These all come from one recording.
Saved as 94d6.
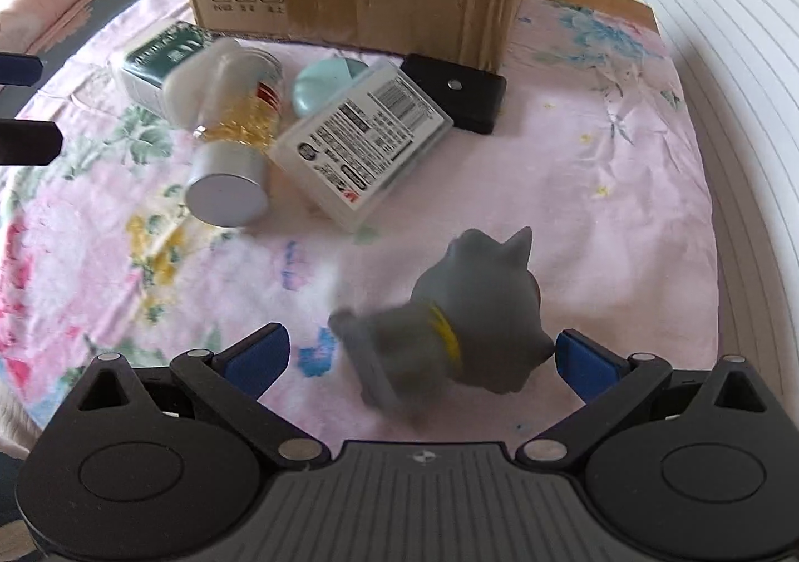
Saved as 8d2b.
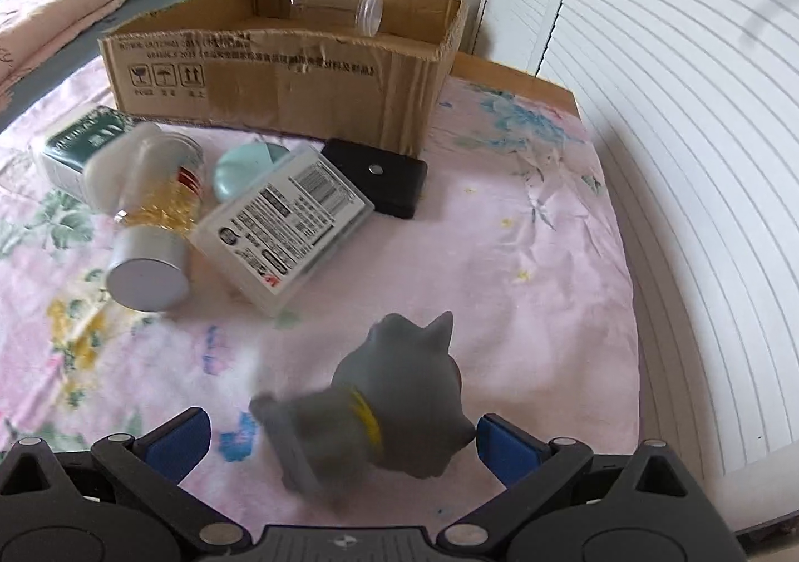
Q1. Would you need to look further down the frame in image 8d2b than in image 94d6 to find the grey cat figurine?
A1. yes

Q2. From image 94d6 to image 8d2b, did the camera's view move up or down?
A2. up

